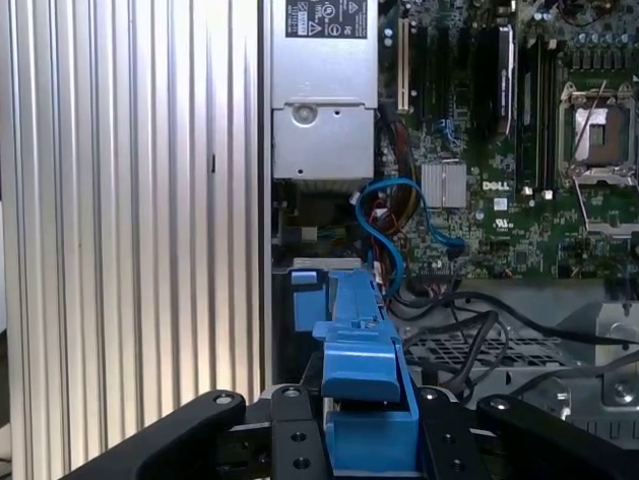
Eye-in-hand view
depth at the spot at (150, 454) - 8.6 cm
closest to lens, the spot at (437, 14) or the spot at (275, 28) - the spot at (275, 28)
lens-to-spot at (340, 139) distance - 24.9 cm
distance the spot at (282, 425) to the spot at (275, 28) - 22.7 cm
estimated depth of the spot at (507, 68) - 32.2 cm
